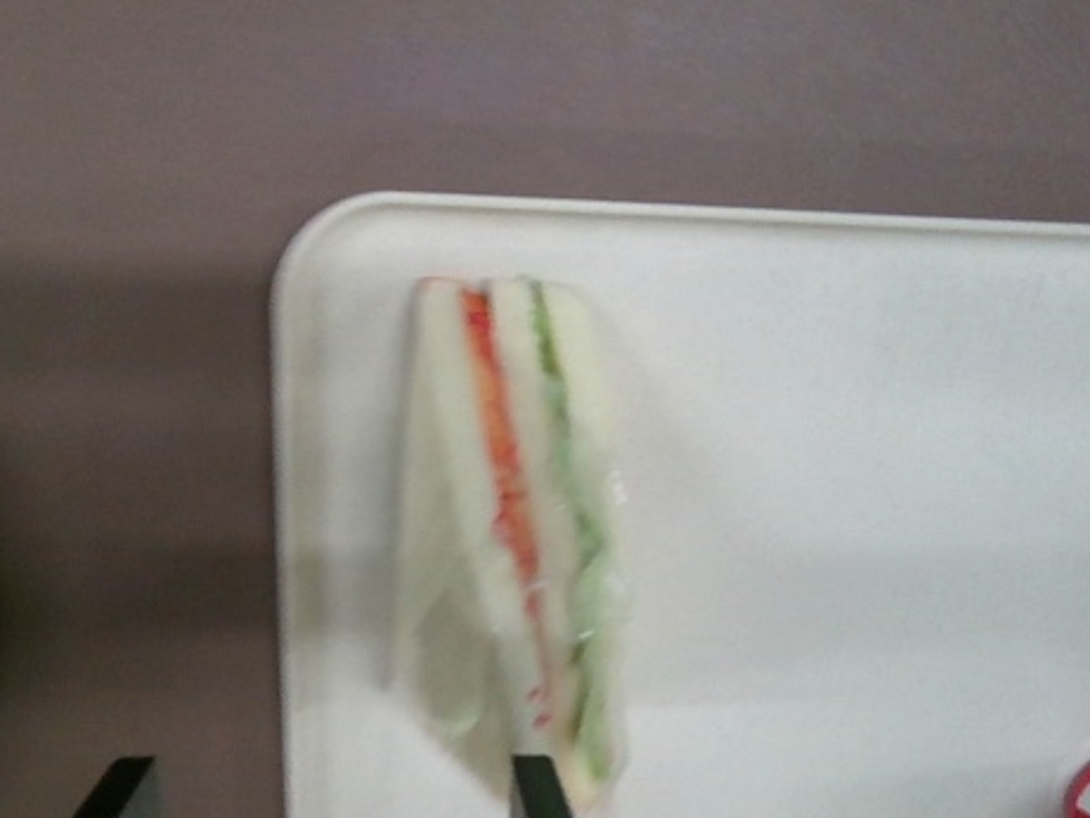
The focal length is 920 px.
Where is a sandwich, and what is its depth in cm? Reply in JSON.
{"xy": [518, 530], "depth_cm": 24.5}
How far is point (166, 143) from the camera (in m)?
0.265
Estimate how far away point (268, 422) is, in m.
0.294
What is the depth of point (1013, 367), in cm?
28.8
